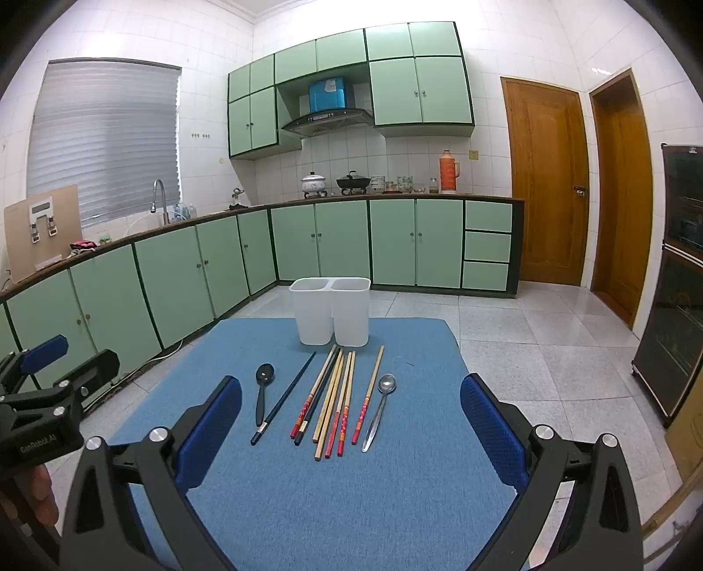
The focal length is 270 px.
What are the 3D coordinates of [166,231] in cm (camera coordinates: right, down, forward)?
(-111.1, -40.6, 130.8)

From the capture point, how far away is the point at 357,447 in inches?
11.72

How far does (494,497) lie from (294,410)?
29.3 cm

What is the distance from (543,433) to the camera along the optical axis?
0.194 feet

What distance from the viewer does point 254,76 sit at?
6.111 ft

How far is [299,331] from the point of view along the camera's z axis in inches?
21.20

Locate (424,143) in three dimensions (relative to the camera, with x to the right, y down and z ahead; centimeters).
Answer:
(66.8, -141.7, 211.2)

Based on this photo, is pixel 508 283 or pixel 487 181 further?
pixel 487 181

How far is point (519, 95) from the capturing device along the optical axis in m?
1.580

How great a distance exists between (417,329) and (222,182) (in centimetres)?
255.0

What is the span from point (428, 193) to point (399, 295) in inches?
33.47

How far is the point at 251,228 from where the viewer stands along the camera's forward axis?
2.093 metres

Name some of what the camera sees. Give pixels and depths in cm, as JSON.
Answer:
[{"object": "dark chopstick", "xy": [282, 399], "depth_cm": 38.3}, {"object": "blue table", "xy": [394, 505], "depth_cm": 21.6}, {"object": "metal spoon", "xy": [381, 407], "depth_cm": 35.8}, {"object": "white bin", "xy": [325, 309], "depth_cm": 50.1}, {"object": "black spoon", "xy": [261, 393], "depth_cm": 38.9}]

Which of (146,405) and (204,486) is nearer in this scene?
(204,486)

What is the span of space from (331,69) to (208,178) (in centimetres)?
150.3

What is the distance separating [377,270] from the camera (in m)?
2.172

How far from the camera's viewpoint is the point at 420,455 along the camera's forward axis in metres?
0.277

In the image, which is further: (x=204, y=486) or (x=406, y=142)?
(x=406, y=142)
